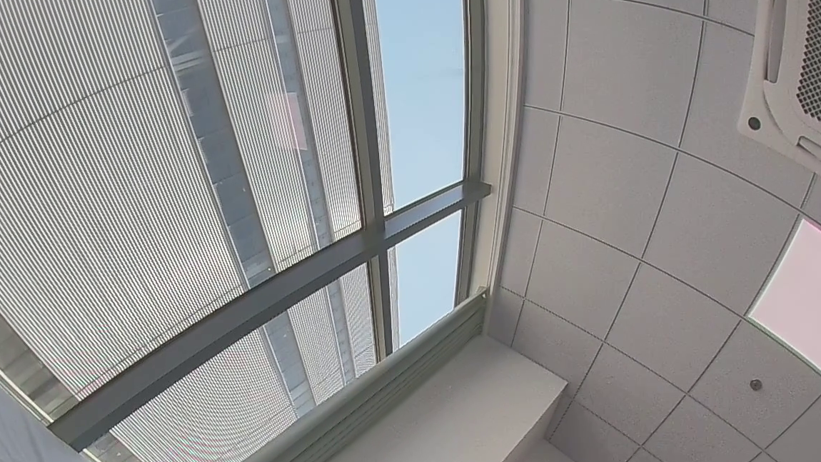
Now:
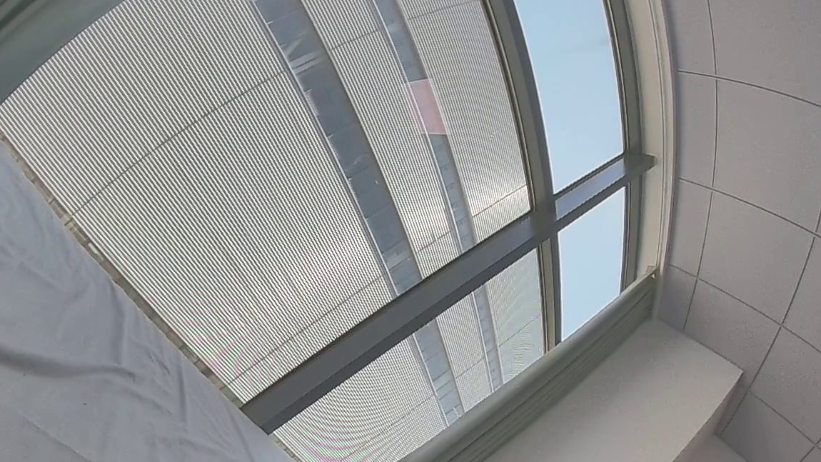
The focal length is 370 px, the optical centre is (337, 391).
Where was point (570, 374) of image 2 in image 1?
[401, 385]
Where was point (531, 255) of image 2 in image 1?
[358, 271]
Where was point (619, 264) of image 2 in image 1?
[453, 283]
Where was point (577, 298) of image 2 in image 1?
[413, 315]
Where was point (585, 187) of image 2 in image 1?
[419, 209]
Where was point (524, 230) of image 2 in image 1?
[352, 247]
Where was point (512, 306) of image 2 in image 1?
[339, 321]
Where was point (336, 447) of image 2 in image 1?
out of view
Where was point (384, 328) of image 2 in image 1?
[199, 340]
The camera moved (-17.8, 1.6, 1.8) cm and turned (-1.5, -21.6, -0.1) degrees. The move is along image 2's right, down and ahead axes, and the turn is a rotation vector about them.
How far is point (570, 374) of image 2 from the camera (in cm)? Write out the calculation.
Match in image 1: (401, 385)
Lens distortion: too large to triangulate
Estimated depth ~ 206.1 cm
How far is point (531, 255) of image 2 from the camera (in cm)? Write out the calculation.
Match in image 1: (358, 271)
Lens distortion: too large to triangulate
Estimated depth ~ 164.7 cm
